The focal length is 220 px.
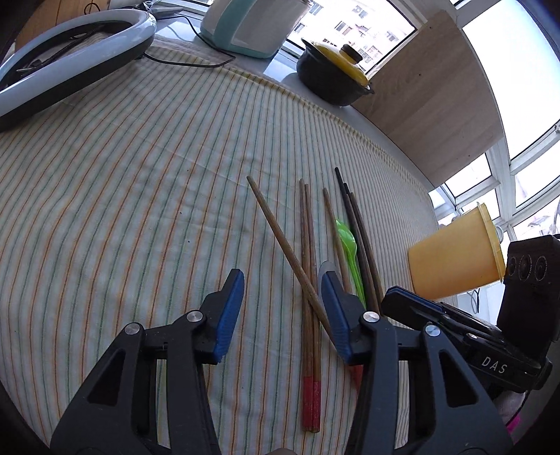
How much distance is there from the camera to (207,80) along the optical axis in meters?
0.202

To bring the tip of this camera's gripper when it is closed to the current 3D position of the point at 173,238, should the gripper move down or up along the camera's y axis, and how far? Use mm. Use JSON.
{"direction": "up", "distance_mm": 24}

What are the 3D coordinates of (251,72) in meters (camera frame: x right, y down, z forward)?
(-0.044, -0.226, 0.270)

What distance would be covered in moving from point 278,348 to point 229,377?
0.130 feet

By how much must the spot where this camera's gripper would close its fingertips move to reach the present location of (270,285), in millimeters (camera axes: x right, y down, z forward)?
(-7, 9, 14)

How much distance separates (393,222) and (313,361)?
24.3 cm

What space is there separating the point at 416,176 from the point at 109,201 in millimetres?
710

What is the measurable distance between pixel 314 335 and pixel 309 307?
22 mm

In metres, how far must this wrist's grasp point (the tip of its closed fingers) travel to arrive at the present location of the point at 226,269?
0.034

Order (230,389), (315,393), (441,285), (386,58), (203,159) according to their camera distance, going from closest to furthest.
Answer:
(230,389) → (315,393) → (203,159) → (441,285) → (386,58)

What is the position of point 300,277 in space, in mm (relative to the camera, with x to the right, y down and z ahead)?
(14, 40, 150)

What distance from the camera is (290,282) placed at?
155mm

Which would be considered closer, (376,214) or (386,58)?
(376,214)

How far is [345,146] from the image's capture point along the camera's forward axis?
0.313m

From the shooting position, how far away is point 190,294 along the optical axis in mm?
112

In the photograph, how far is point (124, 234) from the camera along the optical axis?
0.336 feet

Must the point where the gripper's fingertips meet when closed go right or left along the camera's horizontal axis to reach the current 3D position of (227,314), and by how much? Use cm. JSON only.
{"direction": "left", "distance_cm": 2.2}

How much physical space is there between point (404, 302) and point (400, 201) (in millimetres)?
285

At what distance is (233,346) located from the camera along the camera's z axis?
11.2cm

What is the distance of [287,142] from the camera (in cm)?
22.9

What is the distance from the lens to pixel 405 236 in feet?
1.000

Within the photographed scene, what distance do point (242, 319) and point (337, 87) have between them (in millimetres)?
408

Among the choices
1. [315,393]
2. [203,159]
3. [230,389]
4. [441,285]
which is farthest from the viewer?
[441,285]

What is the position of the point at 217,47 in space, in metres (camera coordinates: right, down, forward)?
(-0.103, -0.281, 0.253)

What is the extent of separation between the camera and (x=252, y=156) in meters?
0.188

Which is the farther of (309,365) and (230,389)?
(309,365)

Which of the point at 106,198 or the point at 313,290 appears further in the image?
the point at 313,290
